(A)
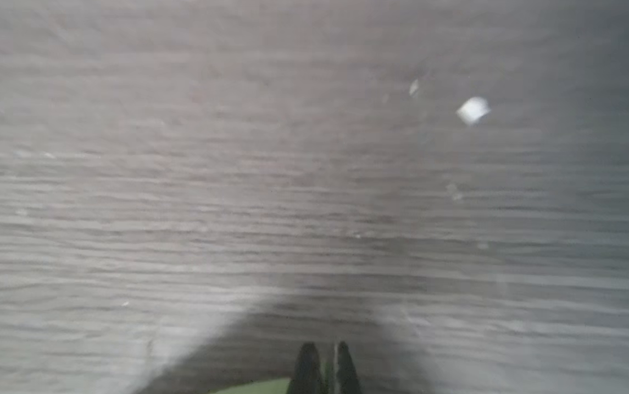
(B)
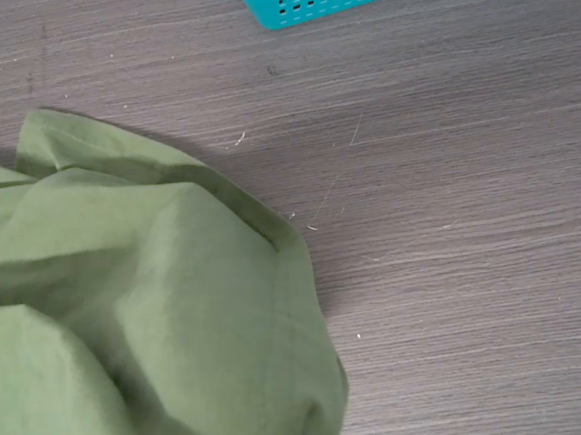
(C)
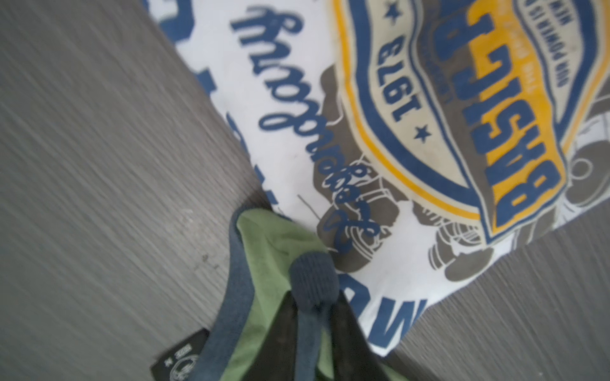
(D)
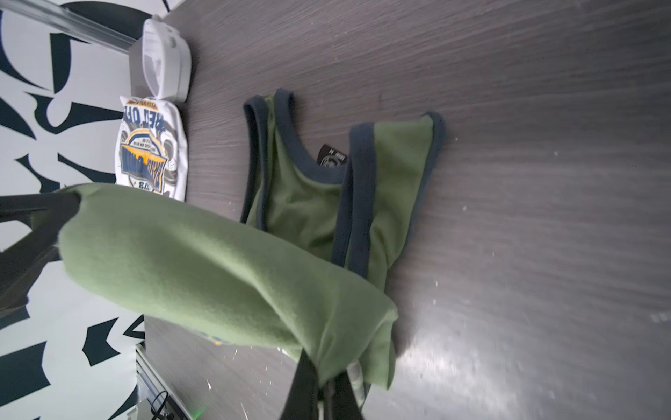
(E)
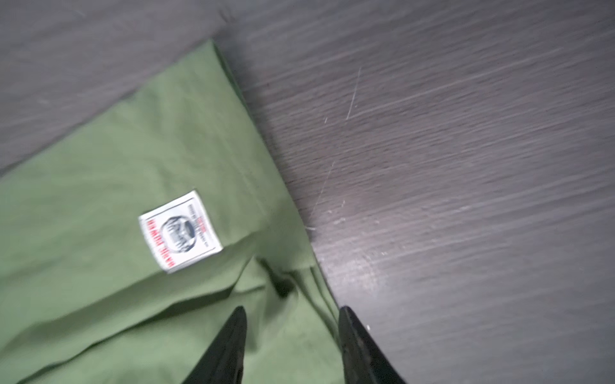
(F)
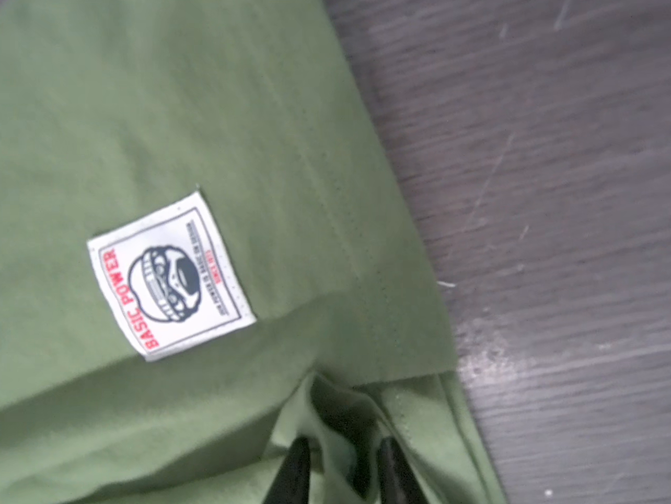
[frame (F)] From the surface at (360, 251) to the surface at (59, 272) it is 4 in.
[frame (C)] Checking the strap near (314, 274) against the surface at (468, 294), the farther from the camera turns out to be the surface at (468, 294).
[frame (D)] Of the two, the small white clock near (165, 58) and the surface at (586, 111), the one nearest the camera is the surface at (586, 111).
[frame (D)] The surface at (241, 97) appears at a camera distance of 12 in.
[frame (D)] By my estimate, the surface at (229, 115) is 13 in from the camera.
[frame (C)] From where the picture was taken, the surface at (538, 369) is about 7 in away.
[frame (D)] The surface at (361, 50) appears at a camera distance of 8 in.
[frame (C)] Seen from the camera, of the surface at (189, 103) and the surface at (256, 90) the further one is the surface at (189, 103).
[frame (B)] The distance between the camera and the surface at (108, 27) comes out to 14 in.
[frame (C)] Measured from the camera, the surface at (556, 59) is 4 in away.
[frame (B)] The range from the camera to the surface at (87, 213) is 11 in.
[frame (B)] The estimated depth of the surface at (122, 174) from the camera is 13 in.
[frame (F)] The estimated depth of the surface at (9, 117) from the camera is 4 in.
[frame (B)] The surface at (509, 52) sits 12 in from the camera.
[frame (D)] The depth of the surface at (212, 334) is 5 in.
